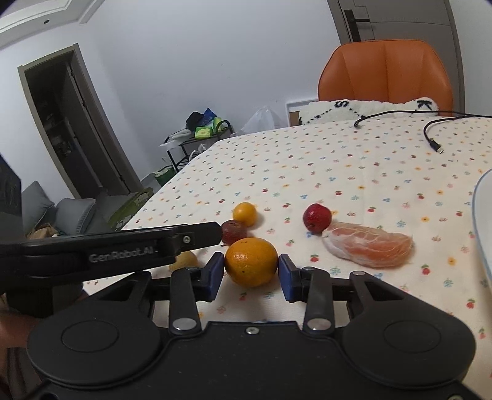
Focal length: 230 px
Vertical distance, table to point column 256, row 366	9.0 cm
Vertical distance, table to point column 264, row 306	0.0 cm
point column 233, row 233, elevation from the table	1.6 cm
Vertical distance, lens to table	14.3 cm
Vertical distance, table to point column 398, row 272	0.0 cm
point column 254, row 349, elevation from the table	8.8 cm
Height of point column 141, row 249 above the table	8.5 cm
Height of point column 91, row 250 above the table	10.4 cm
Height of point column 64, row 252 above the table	11.3 cm
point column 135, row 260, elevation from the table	8.4 cm
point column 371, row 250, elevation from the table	1.8 cm
